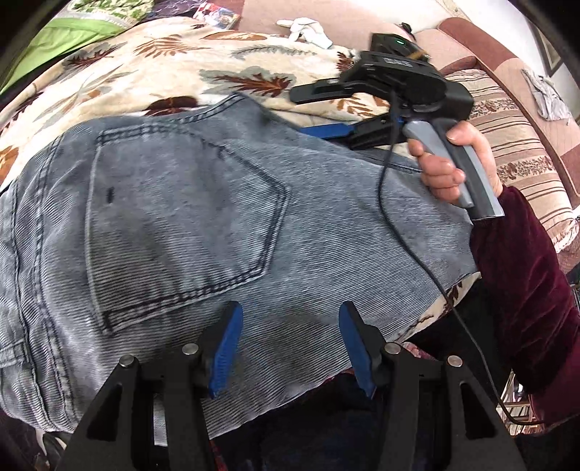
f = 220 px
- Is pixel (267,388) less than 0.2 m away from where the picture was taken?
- yes
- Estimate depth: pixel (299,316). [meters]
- 0.133 m
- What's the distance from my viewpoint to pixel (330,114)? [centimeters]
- 25.6 cm
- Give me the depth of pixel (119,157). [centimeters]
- 9.9 cm
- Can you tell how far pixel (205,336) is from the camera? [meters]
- 0.083 m
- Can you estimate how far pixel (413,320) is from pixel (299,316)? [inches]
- 4.6 in
